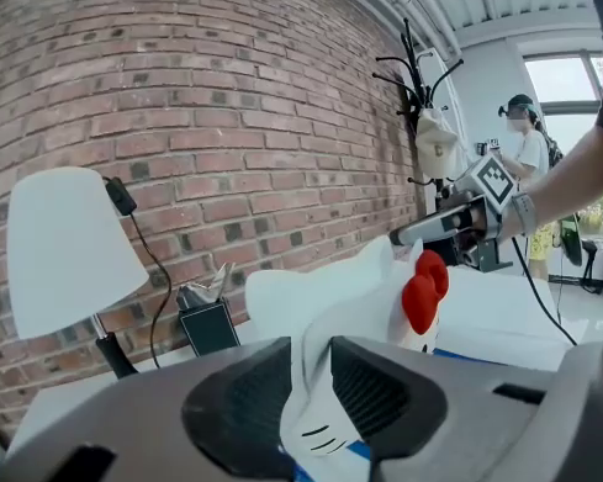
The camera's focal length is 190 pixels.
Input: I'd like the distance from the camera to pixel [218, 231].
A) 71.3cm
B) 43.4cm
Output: B) 43.4cm
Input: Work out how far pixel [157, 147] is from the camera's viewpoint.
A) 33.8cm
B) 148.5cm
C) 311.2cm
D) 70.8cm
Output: A) 33.8cm
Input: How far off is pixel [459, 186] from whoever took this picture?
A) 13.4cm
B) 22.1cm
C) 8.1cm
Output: B) 22.1cm
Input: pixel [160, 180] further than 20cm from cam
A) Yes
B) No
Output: A) Yes
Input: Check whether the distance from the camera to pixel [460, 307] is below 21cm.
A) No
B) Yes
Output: A) No
